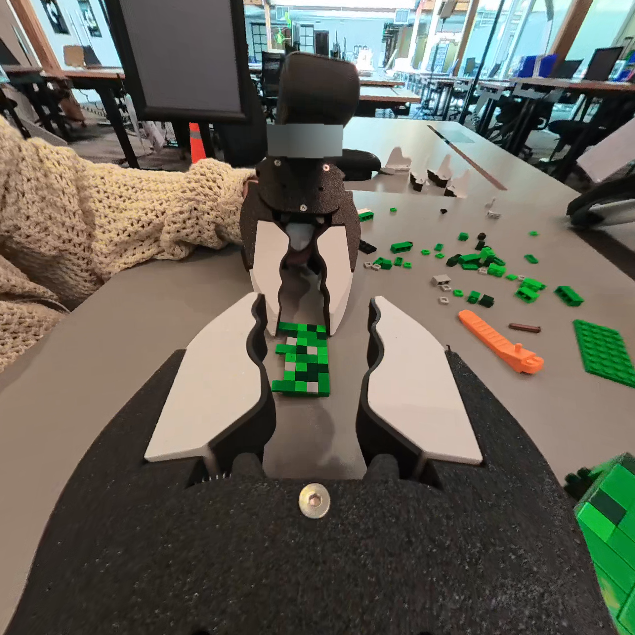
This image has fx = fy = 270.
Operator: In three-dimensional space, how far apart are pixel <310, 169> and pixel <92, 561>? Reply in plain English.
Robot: As the crow flies, pixel <310, 169> to pixel <92, 561> is 24.4 cm.
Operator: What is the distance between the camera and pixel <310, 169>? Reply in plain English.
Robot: Pixel <310, 169> sits 22.2 cm from the camera.
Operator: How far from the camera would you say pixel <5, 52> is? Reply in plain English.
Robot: Relative to the camera, pixel <5, 52> sits at a depth of 282.7 cm.
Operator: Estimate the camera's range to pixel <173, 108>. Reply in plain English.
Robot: The estimated depth of pixel <173, 108> from the camera is 58.7 cm.
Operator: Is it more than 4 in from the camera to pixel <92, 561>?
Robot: No.
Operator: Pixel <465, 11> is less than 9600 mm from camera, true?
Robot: Yes.
